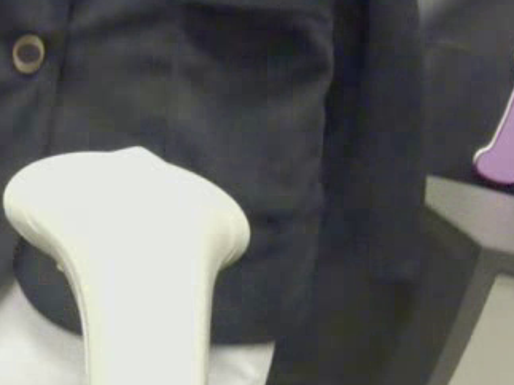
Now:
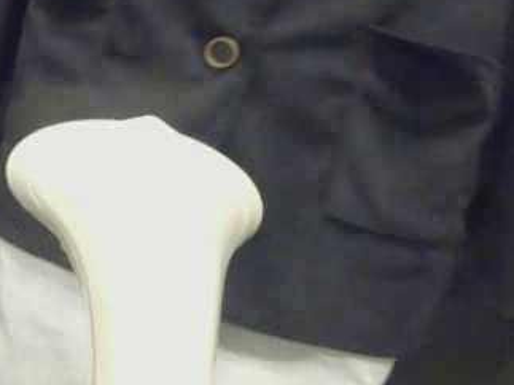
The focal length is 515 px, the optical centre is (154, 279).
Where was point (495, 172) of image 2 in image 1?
[349, 130]
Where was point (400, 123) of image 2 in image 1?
[226, 94]
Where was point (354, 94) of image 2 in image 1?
[172, 72]
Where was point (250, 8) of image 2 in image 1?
[53, 2]
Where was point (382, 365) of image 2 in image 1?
[261, 352]
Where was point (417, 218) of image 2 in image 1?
[263, 191]
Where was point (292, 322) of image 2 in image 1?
hidden
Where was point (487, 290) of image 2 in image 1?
[365, 254]
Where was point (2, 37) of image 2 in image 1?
out of view
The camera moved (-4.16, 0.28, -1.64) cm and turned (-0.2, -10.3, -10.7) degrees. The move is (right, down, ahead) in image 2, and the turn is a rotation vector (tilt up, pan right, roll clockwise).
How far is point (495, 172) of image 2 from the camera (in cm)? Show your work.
Same point in image 1: (349, 130)
Lens distortion: too large to triangulate
Estimated depth ≈ 31.3 cm
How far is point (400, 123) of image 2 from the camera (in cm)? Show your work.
Same point in image 1: (226, 94)
Lens distortion: too large to triangulate
Estimated depth ≈ 29.1 cm
